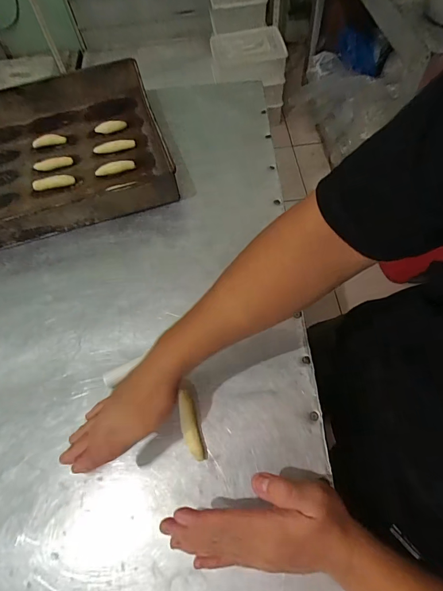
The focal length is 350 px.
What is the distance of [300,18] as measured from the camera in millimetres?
2031

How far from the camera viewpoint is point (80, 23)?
1.915 metres

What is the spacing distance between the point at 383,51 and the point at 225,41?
0.780 meters

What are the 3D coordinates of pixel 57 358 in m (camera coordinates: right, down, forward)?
(-0.209, 0.080, 0.441)

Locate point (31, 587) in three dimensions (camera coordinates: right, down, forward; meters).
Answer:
(-0.181, 0.278, 0.330)

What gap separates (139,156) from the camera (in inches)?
24.92

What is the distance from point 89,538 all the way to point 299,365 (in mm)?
288

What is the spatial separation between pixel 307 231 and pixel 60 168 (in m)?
0.516

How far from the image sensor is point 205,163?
0.607 metres

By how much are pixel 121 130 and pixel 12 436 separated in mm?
549

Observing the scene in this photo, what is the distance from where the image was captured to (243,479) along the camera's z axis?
364 millimetres

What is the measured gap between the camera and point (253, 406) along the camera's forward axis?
40.2 cm

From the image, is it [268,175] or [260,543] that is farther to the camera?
[268,175]

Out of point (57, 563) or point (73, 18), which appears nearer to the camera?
point (57, 563)

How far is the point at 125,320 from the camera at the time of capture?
0.465m

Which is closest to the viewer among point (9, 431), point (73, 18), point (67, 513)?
point (67, 513)

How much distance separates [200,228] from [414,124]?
1.085 feet

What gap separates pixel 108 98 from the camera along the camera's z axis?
69.9cm

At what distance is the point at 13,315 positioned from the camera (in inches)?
18.64

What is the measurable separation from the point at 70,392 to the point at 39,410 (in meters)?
0.039

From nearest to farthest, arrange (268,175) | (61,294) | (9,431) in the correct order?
(9,431) → (61,294) → (268,175)

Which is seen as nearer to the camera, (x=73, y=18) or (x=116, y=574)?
(x=116, y=574)

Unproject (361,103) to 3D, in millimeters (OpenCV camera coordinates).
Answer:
(585, -800, 1443)
